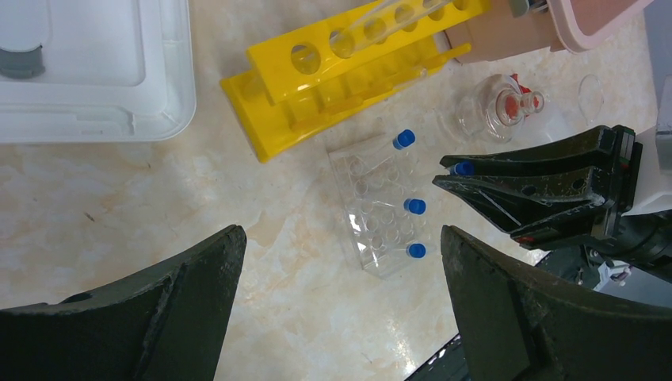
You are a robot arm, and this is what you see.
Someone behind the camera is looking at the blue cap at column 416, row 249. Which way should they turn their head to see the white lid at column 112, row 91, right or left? left
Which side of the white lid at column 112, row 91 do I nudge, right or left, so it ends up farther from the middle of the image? right
